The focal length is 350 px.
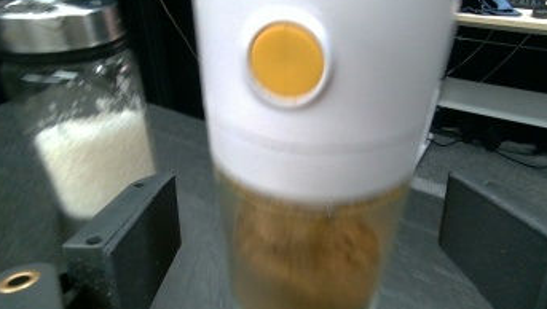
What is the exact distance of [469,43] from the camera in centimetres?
189.6

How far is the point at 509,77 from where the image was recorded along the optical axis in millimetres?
1836

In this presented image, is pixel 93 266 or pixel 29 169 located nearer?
pixel 93 266

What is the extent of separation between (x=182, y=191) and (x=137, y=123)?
15.5cm

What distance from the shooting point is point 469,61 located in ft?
6.322

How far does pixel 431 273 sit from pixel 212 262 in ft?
0.725

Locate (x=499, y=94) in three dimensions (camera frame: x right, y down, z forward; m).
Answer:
(1.158, -0.306, 1.761)

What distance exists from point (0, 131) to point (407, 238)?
0.635 meters

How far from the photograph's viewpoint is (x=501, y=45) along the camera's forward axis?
1808 mm

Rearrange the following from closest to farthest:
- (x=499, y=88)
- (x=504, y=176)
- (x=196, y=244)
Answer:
(x=196, y=244) < (x=504, y=176) < (x=499, y=88)

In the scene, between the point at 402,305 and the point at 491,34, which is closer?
the point at 402,305

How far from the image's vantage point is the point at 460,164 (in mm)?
1733

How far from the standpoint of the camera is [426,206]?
0.424m

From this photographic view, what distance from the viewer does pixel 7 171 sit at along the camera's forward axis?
18.82 inches

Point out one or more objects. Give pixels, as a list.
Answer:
- grinder [322,168]
- jar [70,120]

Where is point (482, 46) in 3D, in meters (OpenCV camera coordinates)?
(1.125, -0.580, 1.864)

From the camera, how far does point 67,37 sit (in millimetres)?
243

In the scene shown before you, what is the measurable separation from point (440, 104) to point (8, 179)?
1828 mm
